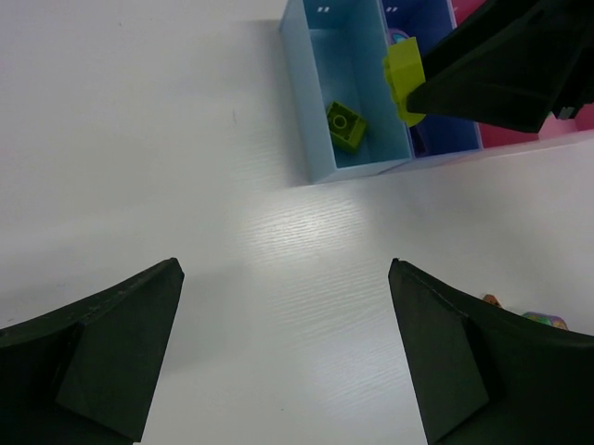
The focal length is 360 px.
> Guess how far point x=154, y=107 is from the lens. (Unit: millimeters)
I'd say 330 millimeters.
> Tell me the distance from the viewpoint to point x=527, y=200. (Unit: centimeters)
Looks like 43.5 centimeters.
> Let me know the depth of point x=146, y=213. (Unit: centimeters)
About 32.1 centimeters.
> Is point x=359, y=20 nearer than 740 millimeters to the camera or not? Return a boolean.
true
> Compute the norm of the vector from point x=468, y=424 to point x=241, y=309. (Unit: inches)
I get 10.7 inches.
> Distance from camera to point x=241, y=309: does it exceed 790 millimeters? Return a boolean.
false
